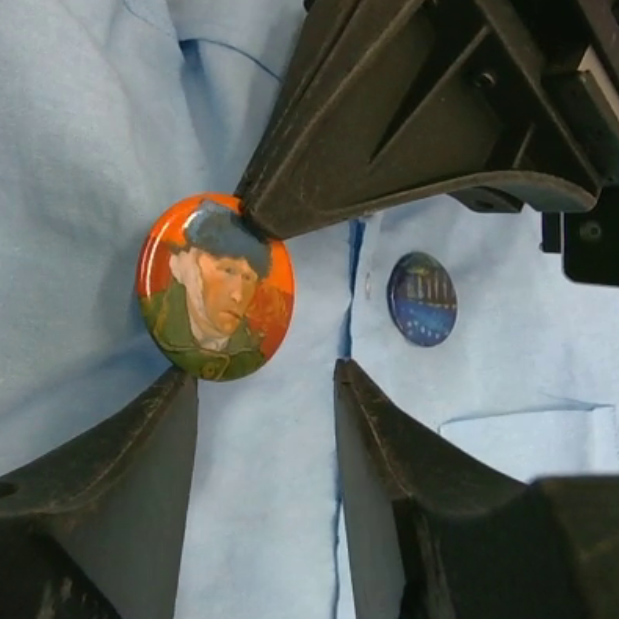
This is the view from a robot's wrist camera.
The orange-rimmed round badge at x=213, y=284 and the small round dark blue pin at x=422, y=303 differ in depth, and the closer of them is the orange-rimmed round badge.
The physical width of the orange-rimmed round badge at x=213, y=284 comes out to 4.1 cm.
